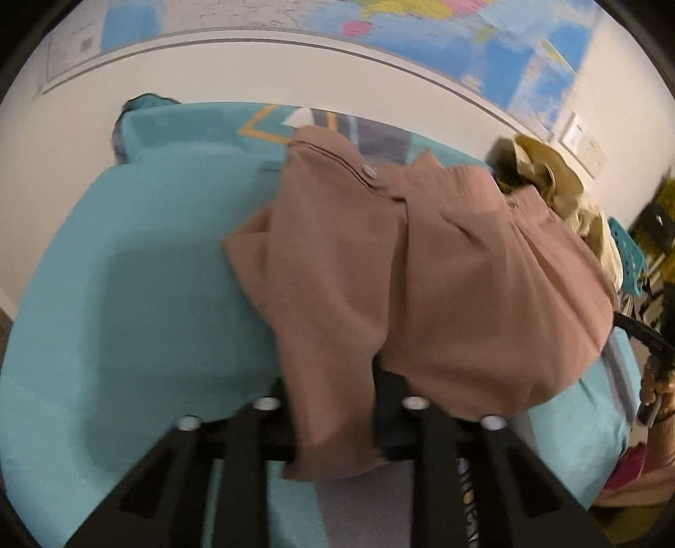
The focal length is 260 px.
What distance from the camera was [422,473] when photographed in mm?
48

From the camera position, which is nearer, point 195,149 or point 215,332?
point 215,332

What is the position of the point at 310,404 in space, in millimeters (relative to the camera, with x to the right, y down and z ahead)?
(-9, 40, 80)

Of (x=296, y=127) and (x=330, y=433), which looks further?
(x=296, y=127)

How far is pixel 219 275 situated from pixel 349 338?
10.3 centimetres

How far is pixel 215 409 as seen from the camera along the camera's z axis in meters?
0.105

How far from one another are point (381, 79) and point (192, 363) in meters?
0.376

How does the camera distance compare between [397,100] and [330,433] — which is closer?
[330,433]

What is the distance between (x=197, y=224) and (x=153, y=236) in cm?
3.9

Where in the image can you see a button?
[369, 171]

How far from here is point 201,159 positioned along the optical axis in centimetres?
25.3

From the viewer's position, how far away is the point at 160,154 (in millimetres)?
257

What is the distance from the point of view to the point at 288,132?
11.67 inches

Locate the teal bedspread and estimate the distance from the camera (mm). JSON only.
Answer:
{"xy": [127, 273], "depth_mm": 139}

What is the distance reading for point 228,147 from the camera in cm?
28.8

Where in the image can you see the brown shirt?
[421, 261]

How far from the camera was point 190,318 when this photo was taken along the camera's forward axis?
132mm

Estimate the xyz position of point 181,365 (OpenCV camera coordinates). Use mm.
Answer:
(-81, 41, 113)

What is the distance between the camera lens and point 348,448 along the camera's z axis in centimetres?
7.8

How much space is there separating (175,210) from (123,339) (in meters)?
0.123
